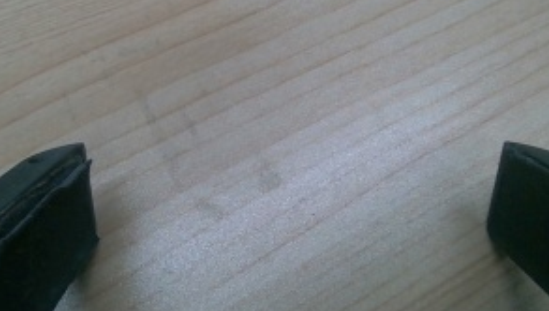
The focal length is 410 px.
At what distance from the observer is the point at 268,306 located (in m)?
0.092

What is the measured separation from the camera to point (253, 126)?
0.109 m

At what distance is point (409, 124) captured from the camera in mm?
112

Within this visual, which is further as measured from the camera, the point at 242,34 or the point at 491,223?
the point at 242,34

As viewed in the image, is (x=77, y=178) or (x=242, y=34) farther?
(x=242, y=34)

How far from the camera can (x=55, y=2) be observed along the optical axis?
12.1 cm

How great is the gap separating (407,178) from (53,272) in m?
0.082

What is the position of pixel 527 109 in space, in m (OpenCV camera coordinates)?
(0.070, -0.013, 0.116)

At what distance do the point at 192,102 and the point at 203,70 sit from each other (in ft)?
0.036

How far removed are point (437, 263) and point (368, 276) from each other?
17 mm

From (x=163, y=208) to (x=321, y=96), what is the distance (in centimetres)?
5.2

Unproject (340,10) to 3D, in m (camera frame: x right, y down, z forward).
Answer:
(0.020, -0.045, 0.126)

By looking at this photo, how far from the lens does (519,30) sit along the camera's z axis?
12.7cm

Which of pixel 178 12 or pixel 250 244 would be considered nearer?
pixel 250 244

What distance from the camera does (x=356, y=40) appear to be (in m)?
0.122

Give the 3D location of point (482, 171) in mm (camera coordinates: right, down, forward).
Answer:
(53, 4, 108)

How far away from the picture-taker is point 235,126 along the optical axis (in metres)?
0.108

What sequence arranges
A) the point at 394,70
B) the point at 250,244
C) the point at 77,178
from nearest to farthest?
the point at 77,178 < the point at 250,244 < the point at 394,70

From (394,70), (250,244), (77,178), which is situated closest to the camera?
(77,178)

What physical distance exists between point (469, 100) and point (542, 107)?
0.066ft

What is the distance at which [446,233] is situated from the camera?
0.331ft

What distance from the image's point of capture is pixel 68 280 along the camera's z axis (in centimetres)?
7.4

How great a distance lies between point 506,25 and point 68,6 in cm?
13.7
